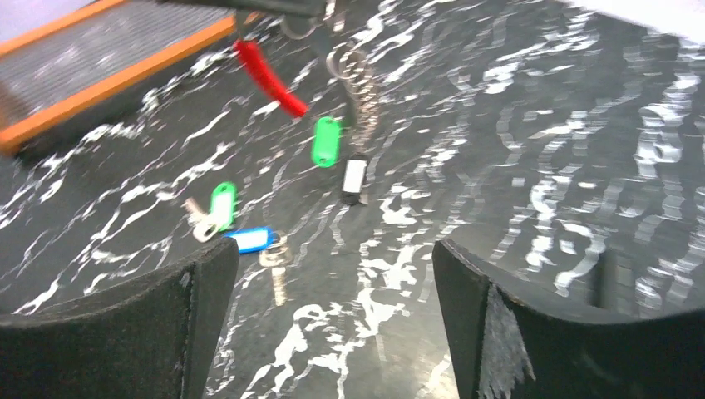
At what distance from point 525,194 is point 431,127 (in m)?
0.11

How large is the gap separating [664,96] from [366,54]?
12.46 inches

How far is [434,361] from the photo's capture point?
25.5 centimetres

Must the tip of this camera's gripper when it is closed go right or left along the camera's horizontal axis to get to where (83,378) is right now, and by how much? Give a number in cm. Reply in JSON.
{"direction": "left", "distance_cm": 3.9}

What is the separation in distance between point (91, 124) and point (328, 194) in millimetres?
294

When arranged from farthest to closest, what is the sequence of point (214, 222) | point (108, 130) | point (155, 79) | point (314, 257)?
point (155, 79) > point (108, 130) > point (214, 222) > point (314, 257)

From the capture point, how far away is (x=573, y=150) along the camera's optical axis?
338 mm

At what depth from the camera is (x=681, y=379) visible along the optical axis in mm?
43

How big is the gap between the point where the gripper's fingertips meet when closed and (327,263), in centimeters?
15.3

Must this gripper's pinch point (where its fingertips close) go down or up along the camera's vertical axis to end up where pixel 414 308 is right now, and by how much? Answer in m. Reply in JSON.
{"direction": "down", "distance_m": 0.063}

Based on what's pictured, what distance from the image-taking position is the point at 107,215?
338 millimetres

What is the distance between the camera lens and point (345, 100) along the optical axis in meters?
0.39

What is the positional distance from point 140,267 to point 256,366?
139 mm

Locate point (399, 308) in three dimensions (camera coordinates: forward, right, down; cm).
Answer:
(27.5, 3.5, 8.1)

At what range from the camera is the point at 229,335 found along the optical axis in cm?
27.4

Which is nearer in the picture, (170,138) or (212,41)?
(170,138)

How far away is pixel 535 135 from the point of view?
1.146ft

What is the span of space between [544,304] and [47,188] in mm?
452

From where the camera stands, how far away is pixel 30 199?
35.5cm

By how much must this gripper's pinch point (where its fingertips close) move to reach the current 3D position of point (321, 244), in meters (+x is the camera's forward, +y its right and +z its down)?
(0.158, -0.019, 0.018)

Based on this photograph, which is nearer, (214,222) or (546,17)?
(214,222)

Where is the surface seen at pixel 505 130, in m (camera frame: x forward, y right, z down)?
(0.355, 0.150, -0.072)

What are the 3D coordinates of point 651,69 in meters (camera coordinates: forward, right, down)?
(0.384, 0.321, -0.144)

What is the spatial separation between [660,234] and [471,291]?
28.4 cm

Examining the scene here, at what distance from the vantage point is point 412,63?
0.41 metres

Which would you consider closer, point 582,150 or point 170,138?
point 582,150

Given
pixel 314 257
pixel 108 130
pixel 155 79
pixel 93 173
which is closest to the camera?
pixel 314 257
